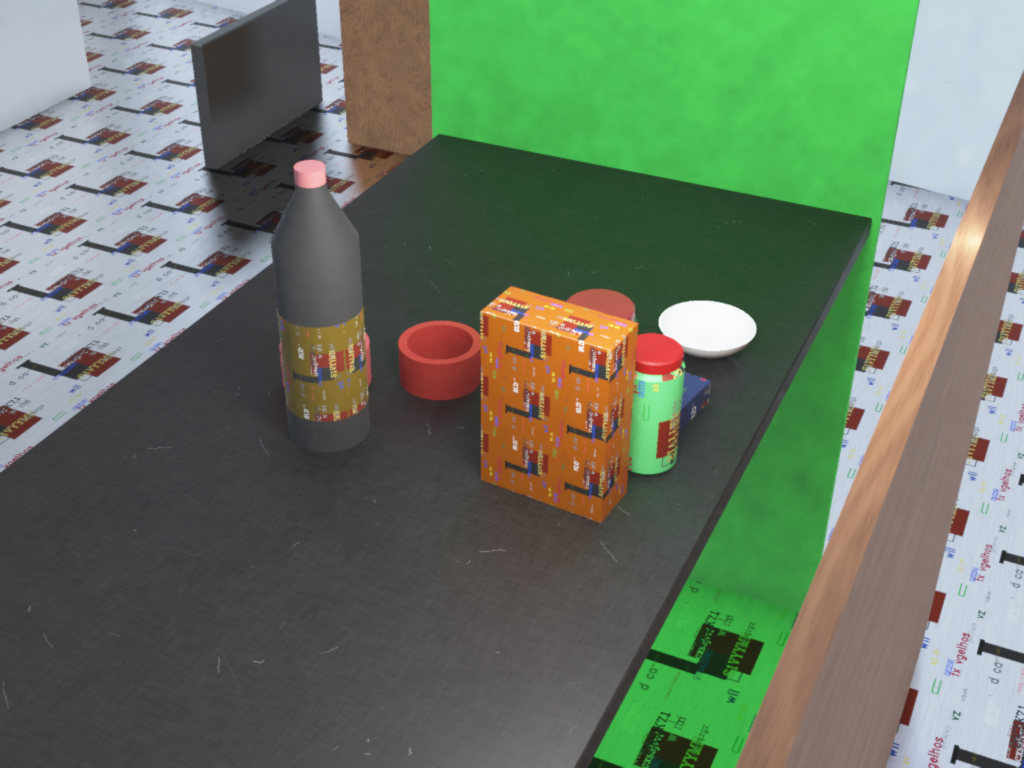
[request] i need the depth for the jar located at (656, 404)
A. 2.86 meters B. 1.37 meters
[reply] B.
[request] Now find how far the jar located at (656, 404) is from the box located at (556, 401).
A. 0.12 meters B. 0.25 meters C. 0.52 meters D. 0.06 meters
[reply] A.
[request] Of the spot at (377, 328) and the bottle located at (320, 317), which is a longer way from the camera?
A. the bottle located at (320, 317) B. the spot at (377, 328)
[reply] B.
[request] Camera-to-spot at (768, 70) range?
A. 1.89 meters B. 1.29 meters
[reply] A.
